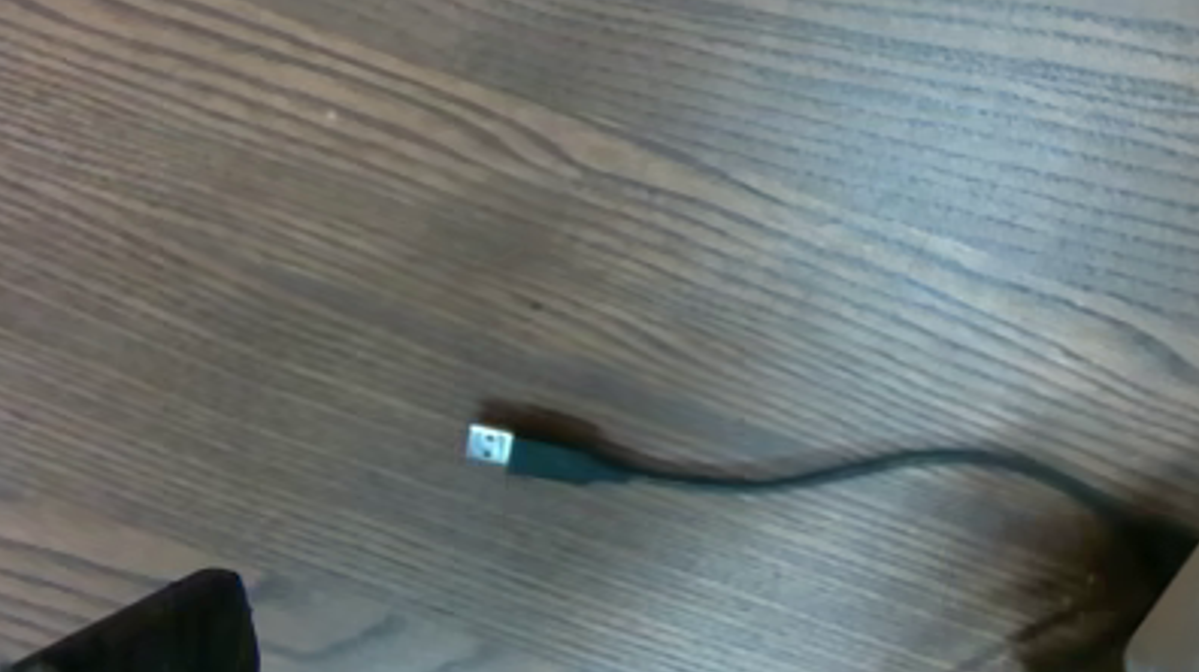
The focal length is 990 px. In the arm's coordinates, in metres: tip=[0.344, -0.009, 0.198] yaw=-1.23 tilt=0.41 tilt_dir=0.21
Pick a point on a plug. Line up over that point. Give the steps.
Plug: at (498, 446)
Going straight down, the gripper lands at: (705, 360)
Error right in the image ≈ -0.062 m
Error up in the image ≈ -0.026 m
Image right, in the arm's axes = (cos(yaw), sin(yaw)) = (cos(-1.23), sin(-1.23)) = (0.334, -0.942)
Image up, in the arm's axes = (-sin(yaw), cos(yaw)) = (0.942, 0.334)
Move = error right × image right + error up × image up = -0.062 × (0.334, -0.942) + (-0.026) × (0.942, 0.334) = (-0.045, 0.050) m
New position = tip + move = (0.344, -0.009) + (-0.045, 0.050) = (0.299, 0.041) m
Distance to move = √((-0.045)² + 0.050²) = 0.067 m
Lined up to begin with (within 0.02 m)? 0.067 ≥ 0.02, so no
